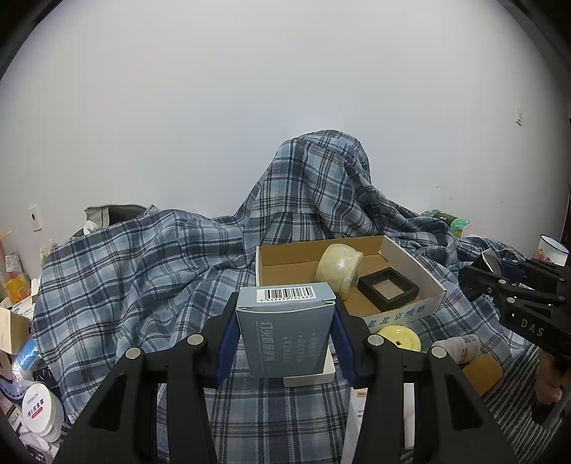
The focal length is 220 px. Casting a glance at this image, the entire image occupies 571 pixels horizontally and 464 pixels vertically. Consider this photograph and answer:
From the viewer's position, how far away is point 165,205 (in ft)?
1.53

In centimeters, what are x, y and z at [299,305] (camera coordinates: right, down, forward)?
(0.7, 3.0, 9.8)

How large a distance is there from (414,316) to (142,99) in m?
0.67

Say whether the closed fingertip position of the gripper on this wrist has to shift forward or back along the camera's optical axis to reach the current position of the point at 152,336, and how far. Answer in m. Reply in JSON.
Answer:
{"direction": "forward", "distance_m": 0.073}

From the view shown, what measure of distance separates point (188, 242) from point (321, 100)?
0.41 metres

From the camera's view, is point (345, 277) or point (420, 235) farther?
point (420, 235)

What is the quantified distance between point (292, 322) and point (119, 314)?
0.27m

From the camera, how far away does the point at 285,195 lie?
346 mm

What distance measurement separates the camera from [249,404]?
161 millimetres

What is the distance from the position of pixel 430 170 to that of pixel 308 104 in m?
0.41

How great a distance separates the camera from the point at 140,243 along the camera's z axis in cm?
32.0

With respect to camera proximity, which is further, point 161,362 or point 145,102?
point 145,102

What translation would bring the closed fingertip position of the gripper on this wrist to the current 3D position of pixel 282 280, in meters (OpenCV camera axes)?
(-0.005, 0.026, 0.212)

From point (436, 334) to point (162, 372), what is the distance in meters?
0.29

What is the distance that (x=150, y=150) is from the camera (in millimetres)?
408

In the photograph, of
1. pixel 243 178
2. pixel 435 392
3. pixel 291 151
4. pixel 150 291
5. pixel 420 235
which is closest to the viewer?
pixel 435 392

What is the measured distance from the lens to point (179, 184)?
45.5cm

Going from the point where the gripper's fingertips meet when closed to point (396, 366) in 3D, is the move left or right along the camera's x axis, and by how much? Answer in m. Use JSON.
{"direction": "right", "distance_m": 0.037}

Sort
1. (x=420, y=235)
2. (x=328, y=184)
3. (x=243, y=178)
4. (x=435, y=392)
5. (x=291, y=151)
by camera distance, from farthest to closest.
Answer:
(x=243, y=178)
(x=420, y=235)
(x=328, y=184)
(x=291, y=151)
(x=435, y=392)

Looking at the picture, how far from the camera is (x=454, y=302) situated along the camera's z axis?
9.99 inches

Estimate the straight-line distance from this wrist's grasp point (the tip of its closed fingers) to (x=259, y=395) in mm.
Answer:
121

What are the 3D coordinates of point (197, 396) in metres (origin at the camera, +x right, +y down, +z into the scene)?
(-0.025, 0.044, 0.047)

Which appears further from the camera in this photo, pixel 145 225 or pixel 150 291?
pixel 145 225

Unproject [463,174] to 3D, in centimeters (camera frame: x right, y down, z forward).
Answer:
(60.9, -22.9, 54.3)

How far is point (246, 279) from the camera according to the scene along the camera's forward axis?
33.6 cm

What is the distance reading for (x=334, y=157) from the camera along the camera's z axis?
342mm

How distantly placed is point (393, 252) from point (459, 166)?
0.50 m
